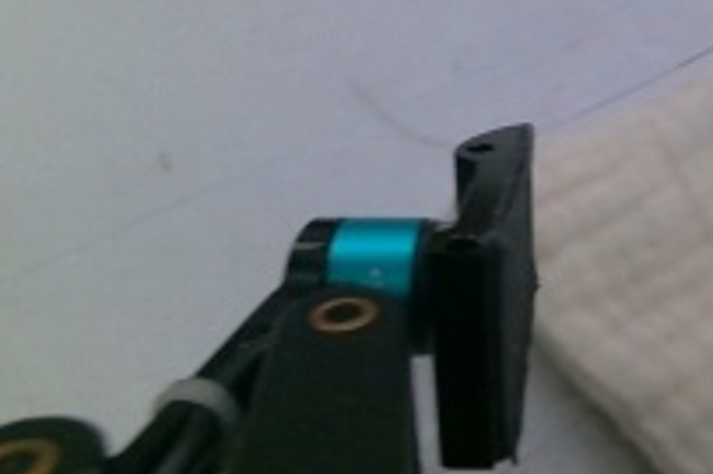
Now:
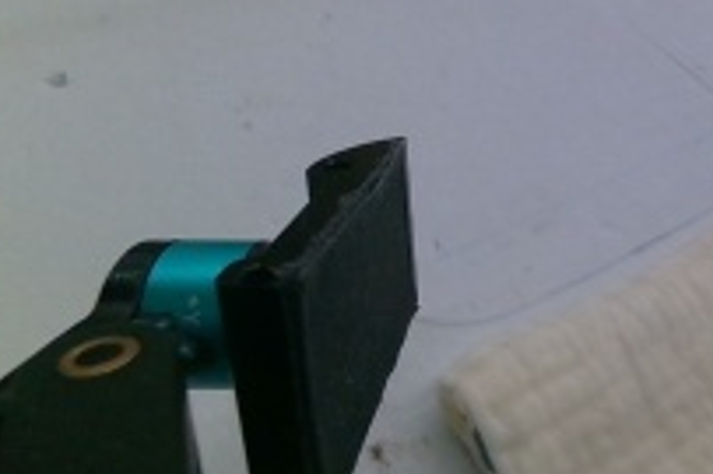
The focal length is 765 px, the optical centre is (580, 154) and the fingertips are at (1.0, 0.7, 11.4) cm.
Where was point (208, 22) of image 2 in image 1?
out of view
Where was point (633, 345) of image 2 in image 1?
[675, 153]
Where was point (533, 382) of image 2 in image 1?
[558, 192]
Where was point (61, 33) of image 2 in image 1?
out of view
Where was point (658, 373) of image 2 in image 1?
[706, 183]
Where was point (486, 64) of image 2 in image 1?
out of view
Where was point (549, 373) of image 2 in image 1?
[577, 182]
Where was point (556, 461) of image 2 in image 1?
[587, 277]
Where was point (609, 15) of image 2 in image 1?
out of view
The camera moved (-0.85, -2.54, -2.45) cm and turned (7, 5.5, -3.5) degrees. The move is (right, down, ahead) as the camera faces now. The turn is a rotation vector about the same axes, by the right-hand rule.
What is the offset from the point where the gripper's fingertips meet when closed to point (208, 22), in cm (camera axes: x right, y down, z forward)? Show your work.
Same point in image 1: out of view, so can't triangulate
Depth ≈ 25.9 cm
Right of the camera = (x - centre x) × depth / focal length = (208 - 580) × 25.9 / 765 = -12.6 cm
Down from the camera = (y - centre y) × depth / focal length = (22 - 154) × 25.9 / 765 = -4.5 cm
Offset = (right, down, depth) - fingertips = (-12.6, -4.5, 25.9) - (1.0, 0.7, 11.4) = (-13.6, -5.2, 14.5) cm
Between the fingers? no
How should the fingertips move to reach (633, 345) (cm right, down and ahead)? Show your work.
Same point in image 1: (675, 153)
Lens distortion: small
Without the rotation = (675, 153) rotated by (-7, -5.5, 3.5) degrees = (599, 250)
Parallax in y = 250 - 345 = -95 px
Pixels from centre = 250 - 154 = 96 px
Depth = (focal length × move down - pixels from centre × move ahead) / parallax = (765 × (-2.54) - 96 × (-2.45)) / (-95) = (-1943.1 - (-235.2)) / (-95) = -1707.9 / (-95) = 18.0 cm
Right of the camera = (x - centre x) × depth / focal length = (633 - 580) × 18.0 / 765 = 1.2 cm
Down from the camera = (y - centre y) × depth / focal length = (345 - 154) × 18.0 / 765 = 4.5 cm
Offset = (right, down, depth) - fingertips = (1.2, 4.5, 18.0) - (1.0, 0.7, 11.4) = (0.2, 3.8, 6.6) cm
Between the fingers? no
